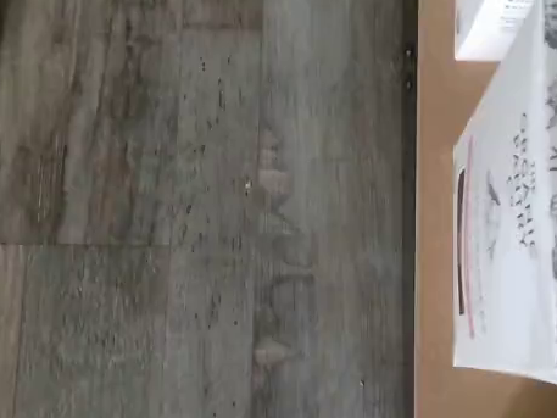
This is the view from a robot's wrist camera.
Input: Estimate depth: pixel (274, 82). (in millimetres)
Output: 489mm
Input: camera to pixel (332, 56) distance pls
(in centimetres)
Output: 49.1cm
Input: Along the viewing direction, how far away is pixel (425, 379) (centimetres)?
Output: 38.0cm
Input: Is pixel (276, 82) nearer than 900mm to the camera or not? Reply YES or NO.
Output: YES
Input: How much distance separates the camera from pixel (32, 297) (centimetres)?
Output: 46.8cm
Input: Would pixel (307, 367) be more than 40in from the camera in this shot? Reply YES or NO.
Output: NO
